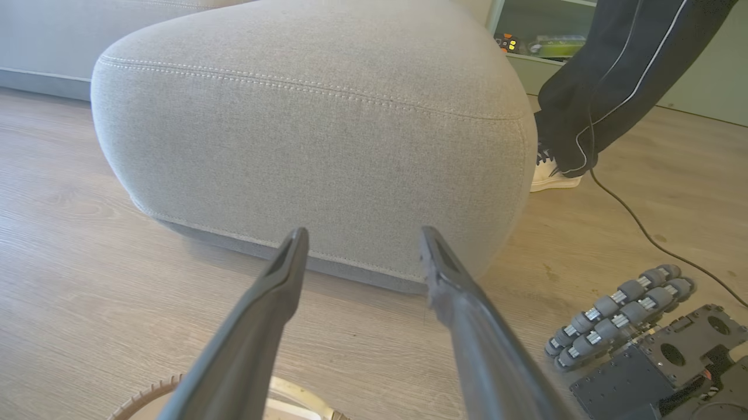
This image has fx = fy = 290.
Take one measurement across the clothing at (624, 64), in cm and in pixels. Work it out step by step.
Real span ≈ 20.3 cm
Edge pixels: (589, 32), (661, 97)
Apparent span = √((661 - 589)² + (97 - 32)²) = 97 px
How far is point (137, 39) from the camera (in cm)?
32.4
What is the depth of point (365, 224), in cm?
33.7
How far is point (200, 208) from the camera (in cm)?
38.6
